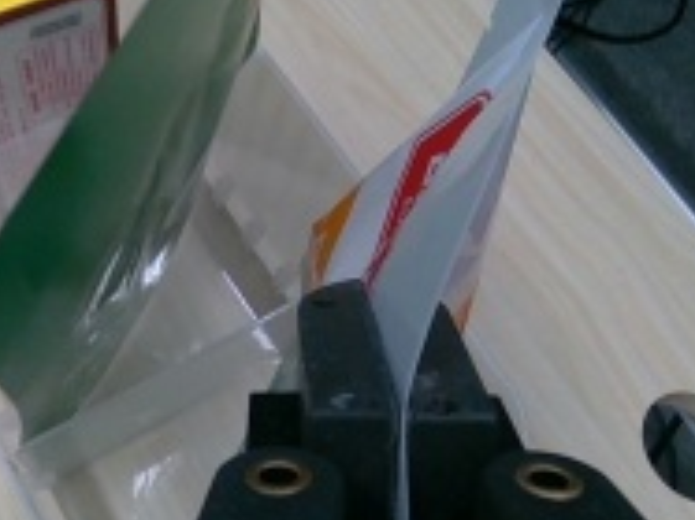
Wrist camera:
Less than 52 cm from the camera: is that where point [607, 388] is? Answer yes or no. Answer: yes
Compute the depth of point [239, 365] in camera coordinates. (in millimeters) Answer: Roughly 309 mm from the viewpoint.
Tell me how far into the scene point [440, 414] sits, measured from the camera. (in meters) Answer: That's 0.080 m.
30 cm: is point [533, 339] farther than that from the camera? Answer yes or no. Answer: yes
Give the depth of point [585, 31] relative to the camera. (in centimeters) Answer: About 145.1 cm from the camera.
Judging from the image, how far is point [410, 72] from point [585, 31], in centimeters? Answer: roughly 113.3 cm
